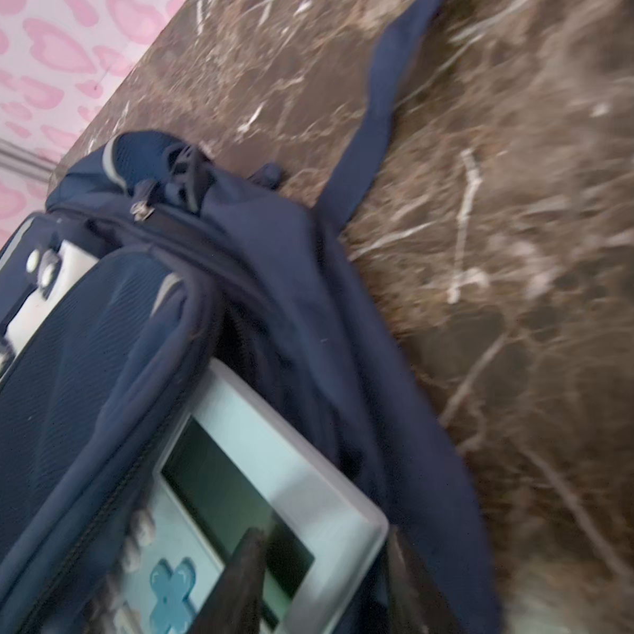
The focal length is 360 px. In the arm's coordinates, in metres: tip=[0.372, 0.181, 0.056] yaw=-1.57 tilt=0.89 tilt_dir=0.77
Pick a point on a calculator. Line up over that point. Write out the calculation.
Calculator: at (258, 494)
Where the gripper would land: (324, 520)
Error right in the picture ≈ -0.017 m
Error up in the picture ≈ 0.005 m
Picture right, in the arm's axes = (cos(yaw), sin(yaw)) = (cos(-1.57), sin(-1.57)) = (0.001, -1.000)
Picture up, in the arm's axes = (-sin(yaw), cos(yaw)) = (1.000, 0.001)
Move = error right * picture right + error up * picture up = -0.017 * (0.001, -1.000) + 0.005 * (1.000, 0.001) = (0.005, 0.017) m
New position = tip + move = (0.372, 0.181) + (0.005, 0.017) = (0.377, 0.198) m
Length of the move = sqrt(0.005^2 + 0.017^2) = 0.018 m
Lined up before the move (within 0.02 m)? 0.018 < 0.02, so yes
